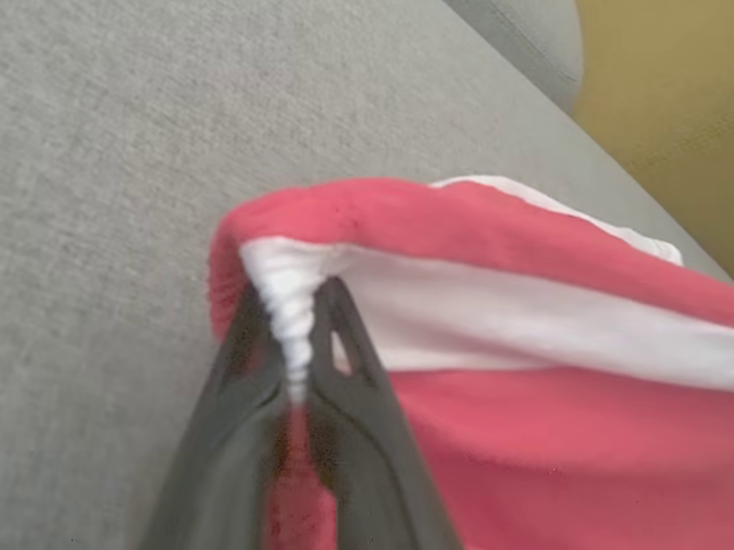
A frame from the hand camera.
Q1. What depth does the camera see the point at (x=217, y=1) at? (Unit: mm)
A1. About 182 millimetres

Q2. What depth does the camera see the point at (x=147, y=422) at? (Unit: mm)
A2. About 121 millimetres

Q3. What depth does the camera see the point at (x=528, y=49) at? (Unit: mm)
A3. About 573 millimetres

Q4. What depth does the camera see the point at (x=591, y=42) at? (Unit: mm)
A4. About 717 millimetres

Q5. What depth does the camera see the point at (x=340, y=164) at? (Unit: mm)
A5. About 194 millimetres

